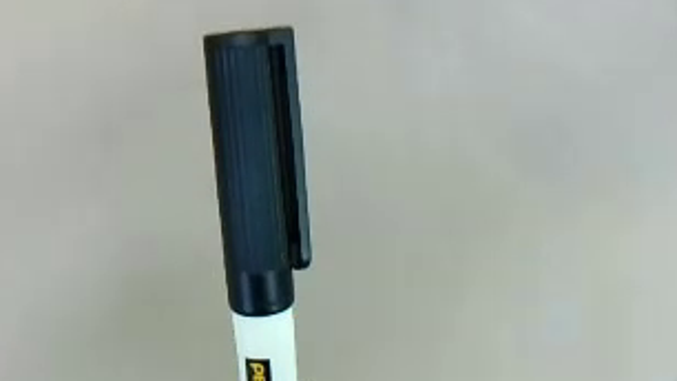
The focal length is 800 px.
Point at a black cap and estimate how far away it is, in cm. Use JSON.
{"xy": [255, 111], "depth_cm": 12.8}
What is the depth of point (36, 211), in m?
0.27
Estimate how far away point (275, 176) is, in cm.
13.1
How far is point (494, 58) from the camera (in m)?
0.25
